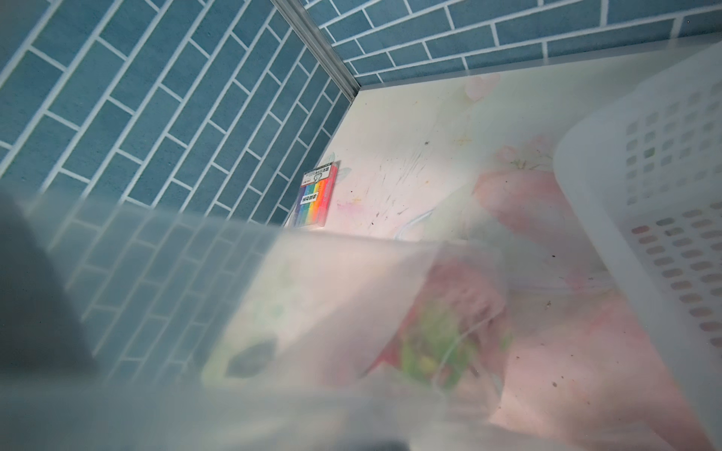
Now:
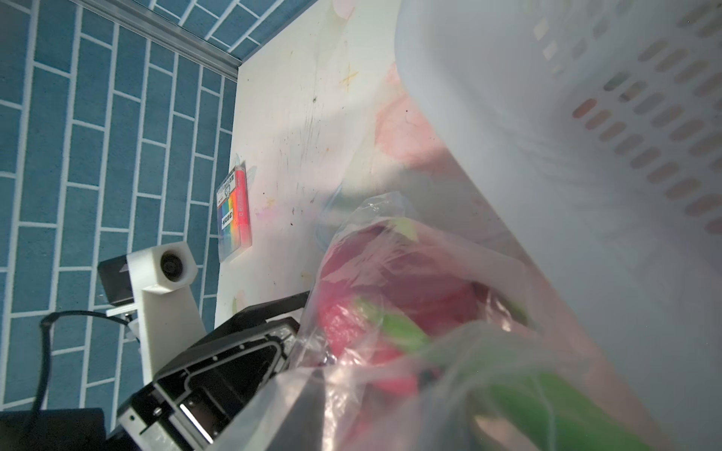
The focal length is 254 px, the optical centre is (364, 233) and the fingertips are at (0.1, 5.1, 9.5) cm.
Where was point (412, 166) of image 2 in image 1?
[499, 219]
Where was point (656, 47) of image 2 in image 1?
[695, 212]
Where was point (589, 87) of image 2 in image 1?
[647, 218]
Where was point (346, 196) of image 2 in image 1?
[433, 220]
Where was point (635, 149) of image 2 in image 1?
[667, 265]
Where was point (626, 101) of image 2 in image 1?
[668, 235]
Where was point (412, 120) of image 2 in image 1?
[509, 189]
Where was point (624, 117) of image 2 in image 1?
[664, 244]
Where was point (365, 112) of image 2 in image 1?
[470, 169]
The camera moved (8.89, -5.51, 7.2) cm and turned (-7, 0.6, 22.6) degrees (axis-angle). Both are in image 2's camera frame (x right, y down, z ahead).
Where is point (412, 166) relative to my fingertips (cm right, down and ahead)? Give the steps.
Same point in image 1: (499, 219)
Lens distortion: small
Corrected for the turn = (499, 219) rotated by (7, -0.6, -22.6) degrees = (477, 137)
Shift in x = 477 - 412 = 65 px
Pixels from centre = 477 - 364 = 113 px
Depth = (focal length · move right - pixels from centre · move ahead) / shift = (254 · 8.89 - 113 · 7.2) / 65 = (2258.06 - 813.6) / 65 = 1444.46 / 65 = 22.2 cm
Right of the camera ≈ 4.2 cm
Down from the camera ≈ -5.5 cm
Offset = (right, down, depth) - fingertips = (4.2, -5.5, 22.2) - (0.1, 5.1, 9.5) = (4.1, -10.6, 12.7) cm
Between the fingers? no
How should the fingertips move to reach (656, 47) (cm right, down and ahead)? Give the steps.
Same point in image 1: (695, 212)
Lens distortion: small
Corrected for the turn = (695, 212) rotated by (7, -0.6, -22.6) degrees = (663, 51)
Shift in x = 663 - 656 = 7 px, too small to triangulate
Depth ≈ 12.8 cm
Right of the camera ≈ 14.7 cm
Down from the camera ≈ -8.8 cm
Offset = (right, down, depth) - fingertips = (14.7, -8.8, 12.8) - (0.1, 5.1, 9.5) = (14.6, -13.9, 3.3) cm
Between the fingers? no
